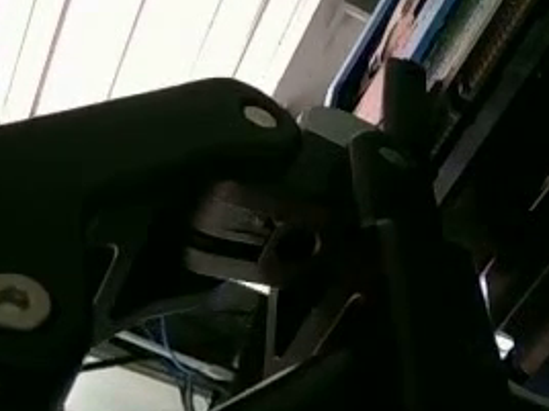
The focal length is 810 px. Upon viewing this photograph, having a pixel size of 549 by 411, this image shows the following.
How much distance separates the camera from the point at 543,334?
0.392 ft

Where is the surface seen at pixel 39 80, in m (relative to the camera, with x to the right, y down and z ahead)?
(-0.139, -0.076, 0.518)

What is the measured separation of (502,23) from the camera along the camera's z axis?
0.127m

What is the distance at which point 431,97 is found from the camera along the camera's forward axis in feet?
0.457

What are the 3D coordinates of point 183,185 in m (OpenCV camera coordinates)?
(-0.011, -0.002, 0.101)

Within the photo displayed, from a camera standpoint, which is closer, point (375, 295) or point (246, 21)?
point (375, 295)

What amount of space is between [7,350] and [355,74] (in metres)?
0.184

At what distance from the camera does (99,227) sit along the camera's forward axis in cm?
9.3

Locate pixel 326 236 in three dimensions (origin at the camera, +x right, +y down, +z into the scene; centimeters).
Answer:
(0.7, 0.4, 11.3)

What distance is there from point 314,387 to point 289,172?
0.038m

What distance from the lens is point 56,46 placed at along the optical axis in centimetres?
50.4

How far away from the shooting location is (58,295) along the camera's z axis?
0.254 ft

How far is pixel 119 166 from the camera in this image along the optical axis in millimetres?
95

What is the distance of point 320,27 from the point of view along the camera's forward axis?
46.1 cm

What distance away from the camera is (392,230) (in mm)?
97

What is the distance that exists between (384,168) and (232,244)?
0.023 metres

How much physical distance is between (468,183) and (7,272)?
0.076m

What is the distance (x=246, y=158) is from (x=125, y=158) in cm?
1.6

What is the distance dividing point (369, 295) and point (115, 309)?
0.031 meters
